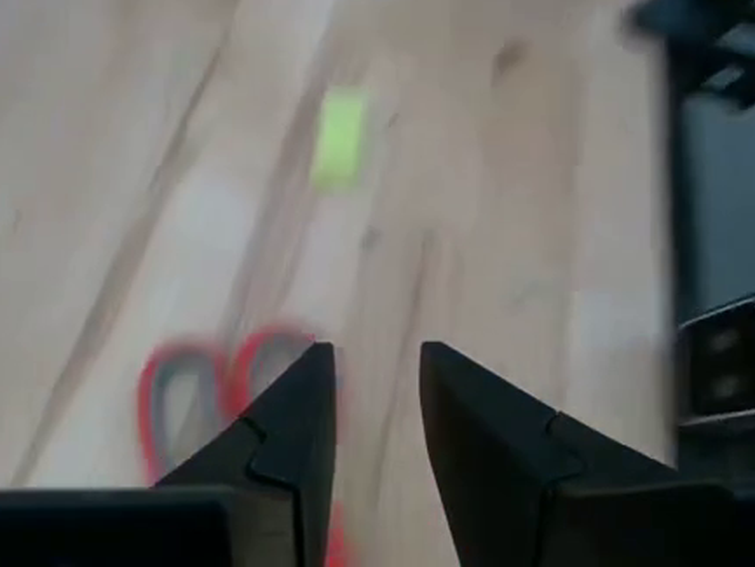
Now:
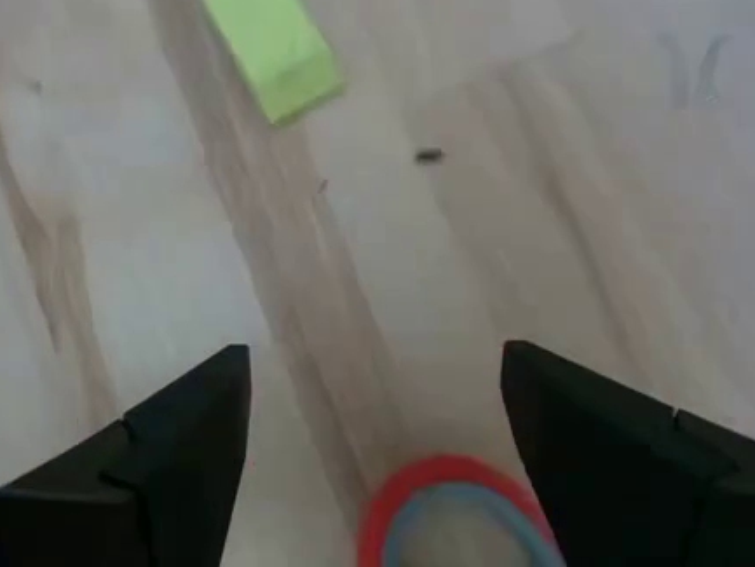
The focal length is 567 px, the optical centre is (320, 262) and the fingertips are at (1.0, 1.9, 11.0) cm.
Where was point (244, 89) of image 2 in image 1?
[311, 156]
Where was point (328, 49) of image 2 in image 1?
[356, 159]
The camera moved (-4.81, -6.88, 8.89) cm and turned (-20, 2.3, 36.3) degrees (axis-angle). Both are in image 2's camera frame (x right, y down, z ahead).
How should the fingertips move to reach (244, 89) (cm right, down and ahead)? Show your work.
Same point in image 1: (311, 156)
Lens distortion: small
With the camera's turn undone = (311, 156) rotated by (20, -2.3, -36.3) degrees = (151, -20)
Shift in y = -20 - 89 = -109 px
Pixels from centre = -20 - 262 = -282 px
Depth = (focal length * move down - pixels from centre * move ahead) / shift = (567 * (-6.88) - (-282) * 8.89) / (-109) = (-3900.96 - (-2506.98)) / (-109) = -1393.98 / (-109) = 12.8 cm
Right of the camera = (x - centre x) * depth / focal length = (244 - 320) * 12.8 / 567 = -1.7 cm
Down from the camera = (y - centre y) * depth / focal length = (89 - 262) * 12.8 / 567 = -3.9 cm
Offset = (right, down, depth) - fingertips = (-1.7, -3.9, 12.8) - (1.0, 1.9, 11.0) = (-2.7, -5.8, 1.8) cm
Would the fingertips close on that exact spot? no
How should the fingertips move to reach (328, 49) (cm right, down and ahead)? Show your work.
Same point in image 1: (356, 159)
Lens distortion: small
With the camera's turn undone = (356, 159) rotated by (20, -2.3, -36.3) degrees = (194, -49)
Shift in x = 194 - 328 = -134 px
Pixels from centre = 194 - 320 = -126 px
Depth = (focal length * move right - pixels from centre * move ahead) / shift = (567 * (-4.81) - (-126) * 8.89) / (-134) = (-2727.27 - (-1120.14)) / (-134) = -1607.13 / (-134) = 12.0 cm
Right of the camera = (x - centre x) * depth / focal length = (328 - 320) * 12.0 / 567 = 0.2 cm
Down from the camera = (y - centre y) * depth / focal length = (49 - 262) * 12.0 / 567 = -4.5 cm
Offset = (right, down, depth) - fingertips = (0.2, -4.5, 12.0) - (1.0, 1.9, 11.0) = (-0.8, -6.4, 1.0) cm
Would the fingertips close on that exact spot? no
